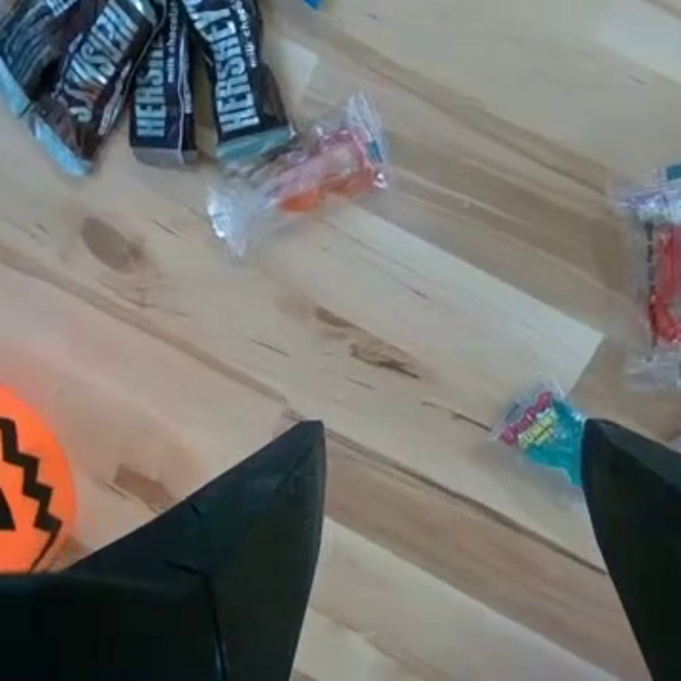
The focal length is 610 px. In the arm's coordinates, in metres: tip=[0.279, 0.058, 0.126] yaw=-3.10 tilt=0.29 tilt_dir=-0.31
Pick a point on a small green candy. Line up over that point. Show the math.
Small green candy: pixel (547, 434)
Going straight down, the gripper lands at: (529, 300)
Offset right in the picture ≈ 0.010 m
Offset up in the picture ≈ -0.050 m
Picture right, in the arm's axes = (cos(yaw), sin(yaw)) = (cos(-3.10), sin(-3.10)) = (-0.999, -0.042)
Picture up, in the arm's axes = (-sin(yaw), cos(yaw)) = (0.042, -0.999)
Move = offset right * picture right + offset up * picture up = 0.010 * (-0.999, -0.042) + (-0.050) * (0.042, -0.999) = (-0.012, 0.050) m
Target = tip + move = (0.279, 0.058) + (-0.012, 0.050) = (0.267, 0.108) m
Length of the move = sqrt((-0.012)^2 + 0.050^2) = 0.051 m
Lined up to begin with (within 0.02 m)? 0.051 >= 0.02, so no
